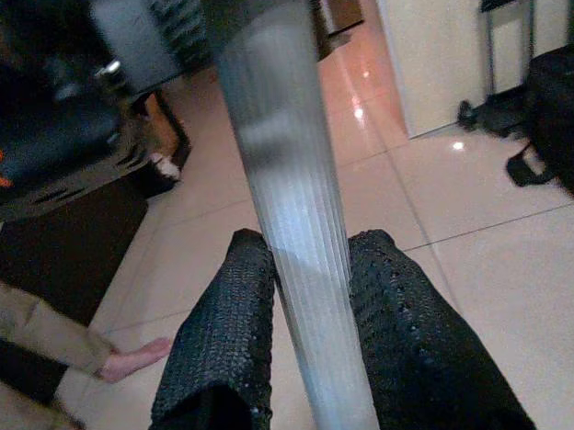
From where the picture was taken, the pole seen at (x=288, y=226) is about 86 mm away.
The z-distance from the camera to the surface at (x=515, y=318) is 727 mm.
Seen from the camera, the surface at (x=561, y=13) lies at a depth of 1006 mm.
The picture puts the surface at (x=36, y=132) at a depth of 77 mm.
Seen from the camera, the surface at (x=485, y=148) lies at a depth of 1045 mm.
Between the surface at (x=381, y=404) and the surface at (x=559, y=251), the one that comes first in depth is the surface at (x=381, y=404).
